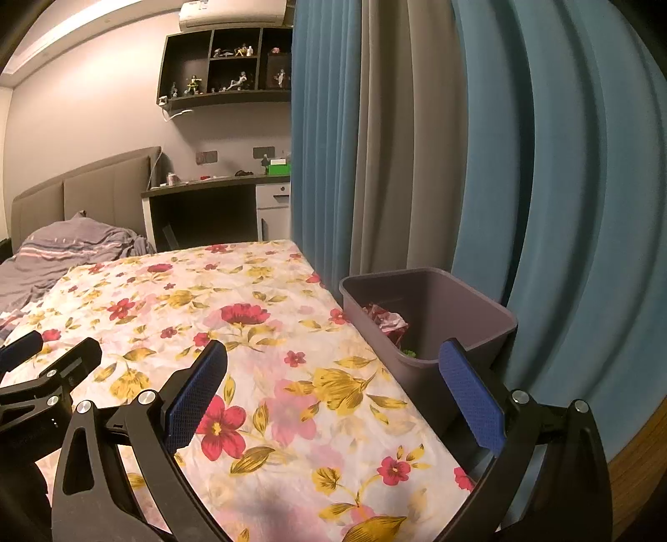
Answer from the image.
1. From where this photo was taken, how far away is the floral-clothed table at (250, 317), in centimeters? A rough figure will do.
40 cm.
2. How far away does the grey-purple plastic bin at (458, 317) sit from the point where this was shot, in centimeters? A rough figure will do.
45 cm.
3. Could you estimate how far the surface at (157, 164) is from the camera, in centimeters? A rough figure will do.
145 cm.
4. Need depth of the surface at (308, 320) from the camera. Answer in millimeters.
400 mm.
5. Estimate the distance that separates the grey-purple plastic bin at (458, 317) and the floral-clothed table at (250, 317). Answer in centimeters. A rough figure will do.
38 cm.
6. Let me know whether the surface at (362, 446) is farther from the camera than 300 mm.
No.
